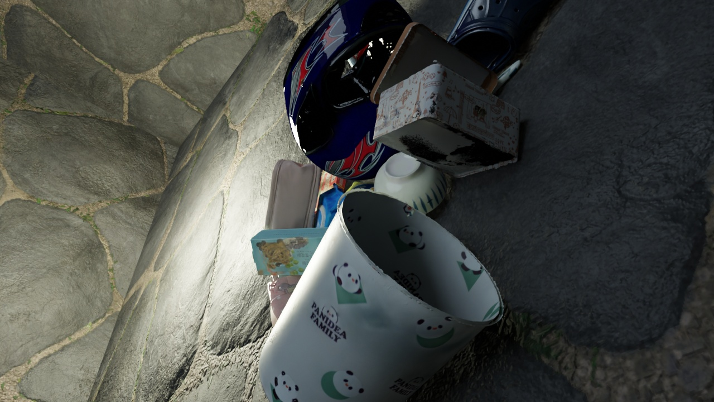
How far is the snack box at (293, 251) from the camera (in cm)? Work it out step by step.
Edge pixels: (250, 240), (322, 237)
True size: about 13.1 cm
Size in the image = sqrt((322 - 250)^2 + (240 - 237)^2) = 72 px
Focal length: about 510 px
Distance from the camera = focal length * true size / size in the image = 510 * 13.1 / 72 = 92.8 cm
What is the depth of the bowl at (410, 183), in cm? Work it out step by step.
Edge pixels: (380, 167), (445, 197)
True size: about 11.3 cm
Size in the image = sqrt((445 - 380)^2 + (197 - 167)^2) = 72 px
Distance from the camera = focal length * true size / size in the image = 510 * 11.3 / 72 = 80.0 cm
